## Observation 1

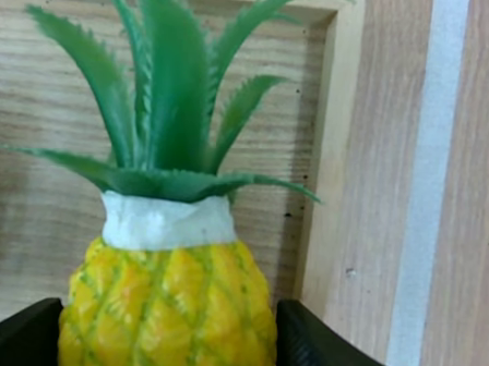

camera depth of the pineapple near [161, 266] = 0.089 meters.
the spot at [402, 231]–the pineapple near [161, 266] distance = 0.096 meters.
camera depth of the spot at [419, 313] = 0.153 meters.
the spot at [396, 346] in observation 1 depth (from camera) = 0.153 meters.
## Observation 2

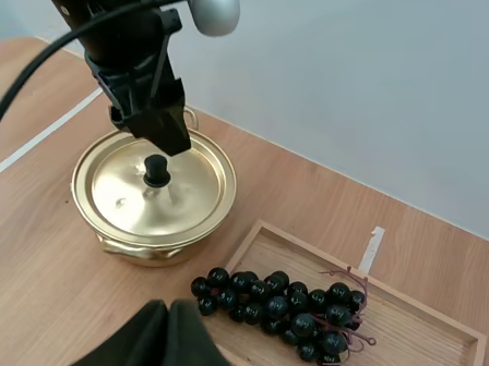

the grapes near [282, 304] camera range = 0.387 meters.
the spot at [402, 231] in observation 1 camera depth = 0.152 meters.
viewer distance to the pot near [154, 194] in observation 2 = 0.426 meters.
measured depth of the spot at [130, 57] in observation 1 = 0.140 meters.
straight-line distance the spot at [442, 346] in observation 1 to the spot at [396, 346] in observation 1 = 0.016 meters.
